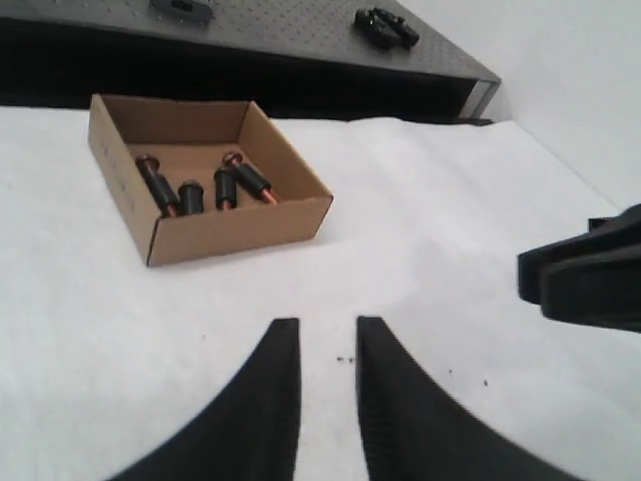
(1) Work out how far point <417, 289> is from point <149, 295>.
[A] 0.34 m
[B] 0.22 m
Solution: B
(2) distance from point <334, 27> to point <100, 18>?
[A] 0.36 m
[B] 0.63 m
[C] 0.21 m
Solution: A
(3) Which is at less depth: point <417, 289> or point <149, 295>?
[A] point <149, 295>
[B] point <417, 289>
Solution: A
